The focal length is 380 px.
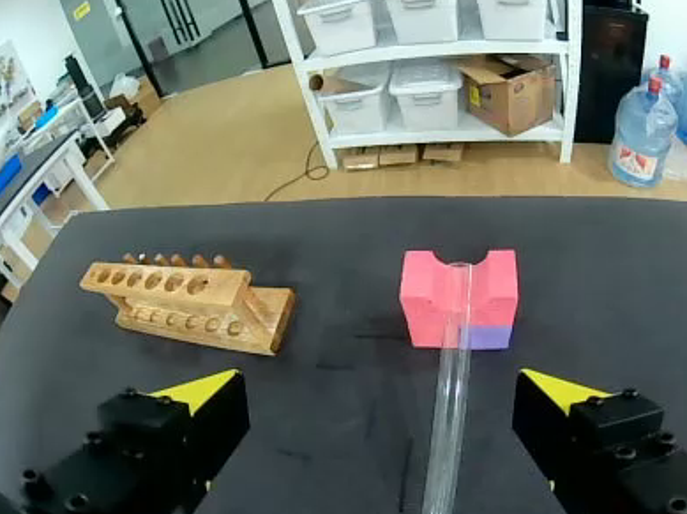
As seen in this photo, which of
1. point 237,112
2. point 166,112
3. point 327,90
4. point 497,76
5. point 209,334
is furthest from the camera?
point 166,112

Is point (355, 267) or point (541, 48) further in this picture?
point (541, 48)

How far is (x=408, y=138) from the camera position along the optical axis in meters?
1.587

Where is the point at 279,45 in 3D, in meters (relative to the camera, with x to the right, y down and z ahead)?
(-0.670, -2.023, 3.160)

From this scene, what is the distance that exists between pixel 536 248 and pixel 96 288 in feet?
1.537

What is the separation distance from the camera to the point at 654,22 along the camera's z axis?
1.087 metres

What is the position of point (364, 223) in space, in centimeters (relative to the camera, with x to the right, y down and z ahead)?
(2.4, -3.8, 41.9)

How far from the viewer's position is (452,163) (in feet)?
5.382

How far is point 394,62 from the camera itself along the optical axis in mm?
1621

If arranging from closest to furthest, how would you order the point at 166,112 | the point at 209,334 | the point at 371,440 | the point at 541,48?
the point at 371,440, the point at 209,334, the point at 541,48, the point at 166,112

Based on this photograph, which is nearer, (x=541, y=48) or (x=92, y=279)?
(x=92, y=279)

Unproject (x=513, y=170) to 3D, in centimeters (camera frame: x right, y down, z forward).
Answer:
(74.4, -38.5, 150.3)

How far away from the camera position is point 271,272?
0.409m

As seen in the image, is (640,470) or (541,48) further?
(541,48)

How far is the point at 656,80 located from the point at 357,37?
1.224 meters

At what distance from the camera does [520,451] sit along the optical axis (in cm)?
22.4

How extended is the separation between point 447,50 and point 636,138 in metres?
0.846

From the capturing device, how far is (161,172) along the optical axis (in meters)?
2.474

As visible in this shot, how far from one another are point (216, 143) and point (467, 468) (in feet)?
8.689

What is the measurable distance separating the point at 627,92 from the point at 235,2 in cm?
330.2

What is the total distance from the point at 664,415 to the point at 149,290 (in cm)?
44.7

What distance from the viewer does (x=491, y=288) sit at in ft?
0.762

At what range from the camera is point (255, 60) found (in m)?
3.333
